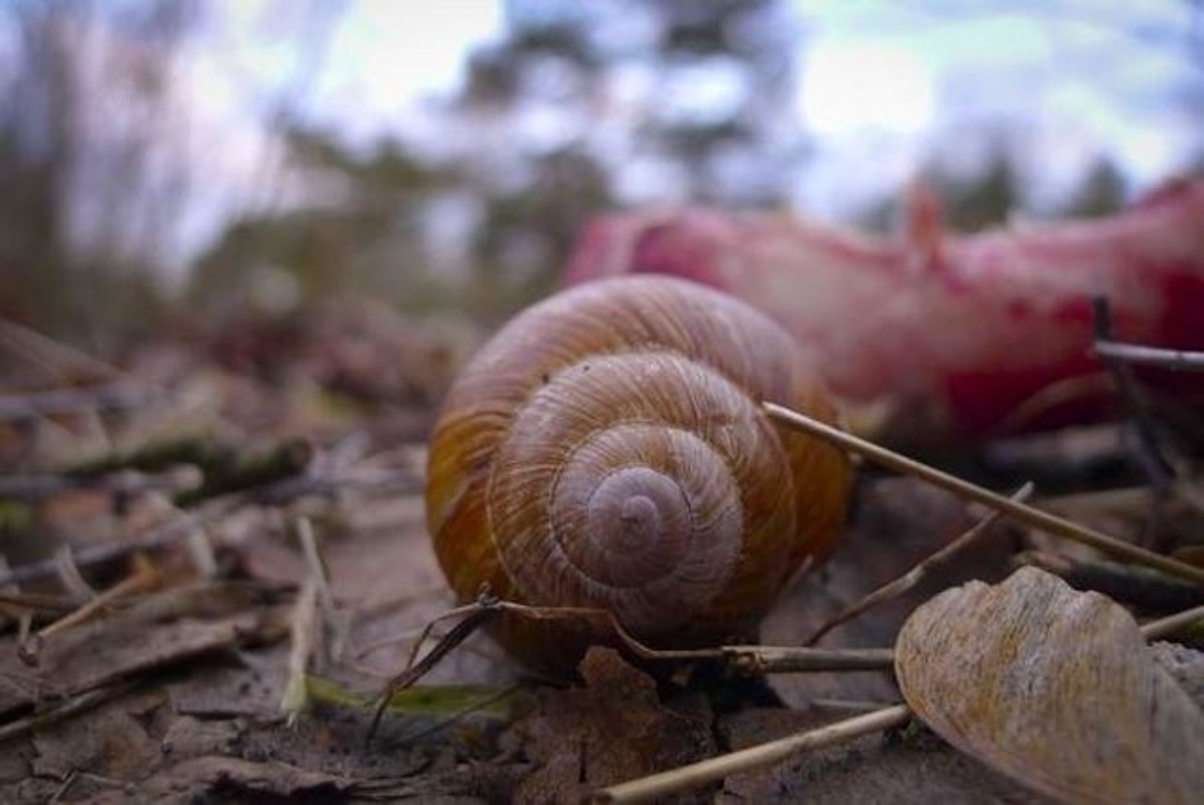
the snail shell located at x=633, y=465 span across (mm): 35
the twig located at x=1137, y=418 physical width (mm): 2
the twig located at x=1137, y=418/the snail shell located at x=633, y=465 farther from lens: twig
